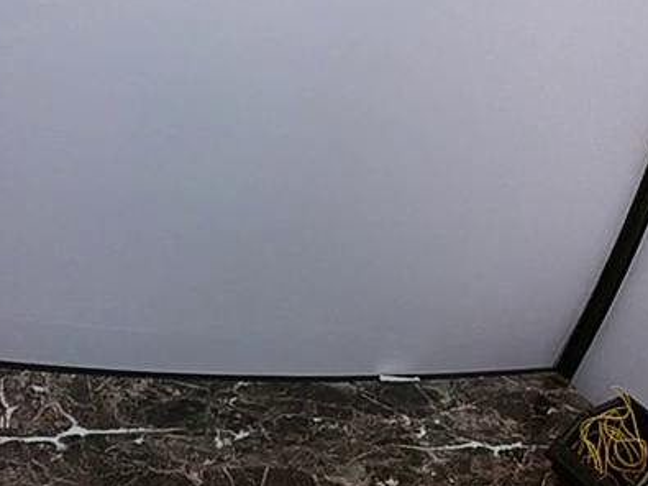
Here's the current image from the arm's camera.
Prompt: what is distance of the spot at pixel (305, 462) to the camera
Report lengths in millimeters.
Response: 526 mm

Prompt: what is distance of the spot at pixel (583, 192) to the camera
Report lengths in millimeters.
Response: 781 mm

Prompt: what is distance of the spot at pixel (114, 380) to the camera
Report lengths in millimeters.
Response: 544 mm

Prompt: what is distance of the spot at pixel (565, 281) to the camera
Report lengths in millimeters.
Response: 853 mm

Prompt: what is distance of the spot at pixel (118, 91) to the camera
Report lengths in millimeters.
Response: 469 mm

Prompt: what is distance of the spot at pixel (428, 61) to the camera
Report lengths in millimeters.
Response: 583 mm

